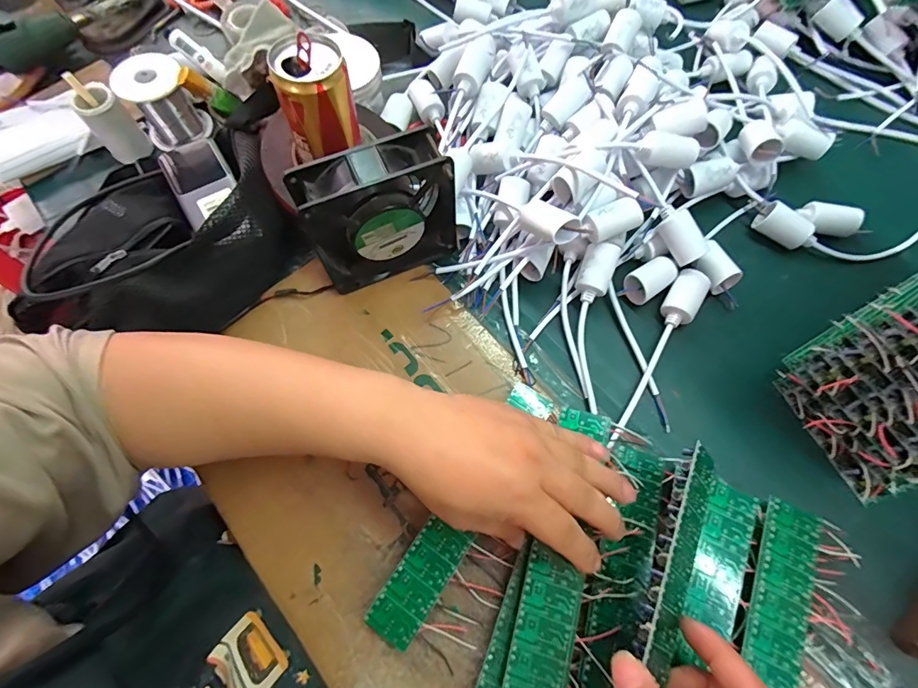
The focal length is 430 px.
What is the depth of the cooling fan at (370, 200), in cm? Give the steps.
Edge pixels: (298, 223), (453, 169)
True size ~ 13.9 cm
Size in the image = sqrt((453 - 298)**2 + (223 - 169)**2) = 164 px
Depth = focal length * true size / size in the image = 430 * 13.9 / 164 = 36.4 cm
